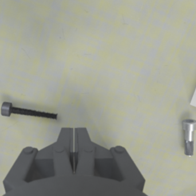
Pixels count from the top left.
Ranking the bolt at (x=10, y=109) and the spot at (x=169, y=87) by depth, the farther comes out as the spot at (x=169, y=87).
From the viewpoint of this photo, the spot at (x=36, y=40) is 18.2cm away.
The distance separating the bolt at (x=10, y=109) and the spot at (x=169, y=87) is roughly 17.8cm.
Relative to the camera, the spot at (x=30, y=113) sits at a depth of 18.6cm.
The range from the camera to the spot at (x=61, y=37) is 18.6cm.
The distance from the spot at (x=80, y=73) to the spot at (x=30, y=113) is 6.8cm.
